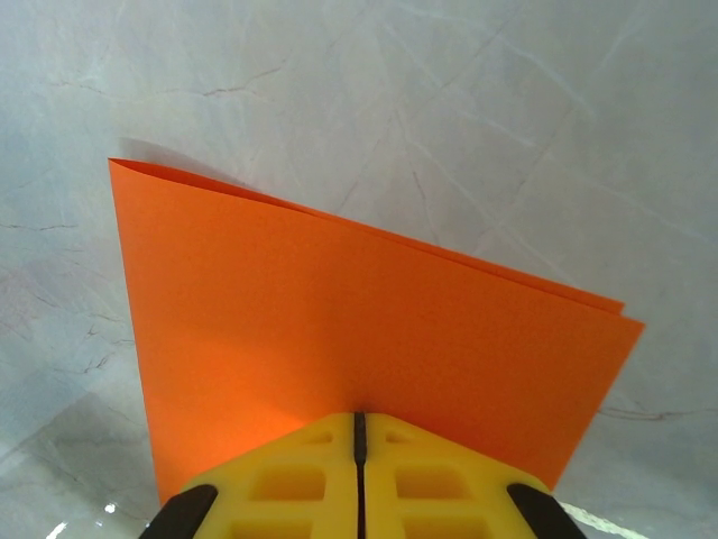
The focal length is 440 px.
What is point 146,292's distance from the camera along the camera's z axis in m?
0.10

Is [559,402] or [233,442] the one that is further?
[233,442]

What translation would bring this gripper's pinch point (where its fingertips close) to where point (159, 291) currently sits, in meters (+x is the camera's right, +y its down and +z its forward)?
(-0.046, -0.030, 0.008)

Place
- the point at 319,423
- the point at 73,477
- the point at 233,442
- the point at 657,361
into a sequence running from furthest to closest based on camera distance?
the point at 73,477
the point at 233,442
the point at 319,423
the point at 657,361

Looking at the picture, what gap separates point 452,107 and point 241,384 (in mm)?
74

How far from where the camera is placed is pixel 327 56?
66 millimetres

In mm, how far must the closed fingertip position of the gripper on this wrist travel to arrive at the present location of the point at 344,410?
8

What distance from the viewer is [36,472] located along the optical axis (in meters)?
0.19

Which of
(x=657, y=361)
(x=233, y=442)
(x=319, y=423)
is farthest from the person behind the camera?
(x=233, y=442)

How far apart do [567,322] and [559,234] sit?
0.01m

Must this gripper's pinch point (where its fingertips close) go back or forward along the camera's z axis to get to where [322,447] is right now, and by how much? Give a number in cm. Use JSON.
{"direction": "back", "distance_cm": 1.9}

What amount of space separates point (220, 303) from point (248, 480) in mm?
40

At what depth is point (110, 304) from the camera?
0.12 m

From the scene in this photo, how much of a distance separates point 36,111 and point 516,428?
4.75 inches

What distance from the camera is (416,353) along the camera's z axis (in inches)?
3.06

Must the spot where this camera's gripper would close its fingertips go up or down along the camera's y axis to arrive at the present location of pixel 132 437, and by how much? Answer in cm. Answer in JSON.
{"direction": "down", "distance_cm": 1.8}

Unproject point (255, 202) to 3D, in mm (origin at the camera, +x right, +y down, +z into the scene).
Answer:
(-18, -12, 80)

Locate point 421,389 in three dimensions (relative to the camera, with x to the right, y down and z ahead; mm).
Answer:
(12, 22, 80)

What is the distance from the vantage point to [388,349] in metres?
0.08

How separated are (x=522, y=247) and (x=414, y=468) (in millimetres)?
38

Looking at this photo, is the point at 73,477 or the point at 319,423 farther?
the point at 73,477

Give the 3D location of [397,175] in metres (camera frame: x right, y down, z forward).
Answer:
(0.007, -0.015, 0.068)

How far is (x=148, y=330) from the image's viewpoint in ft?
0.36

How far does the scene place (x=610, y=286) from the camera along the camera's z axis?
0.06 m

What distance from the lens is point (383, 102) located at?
65 mm

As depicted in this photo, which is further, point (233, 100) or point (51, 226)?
point (51, 226)
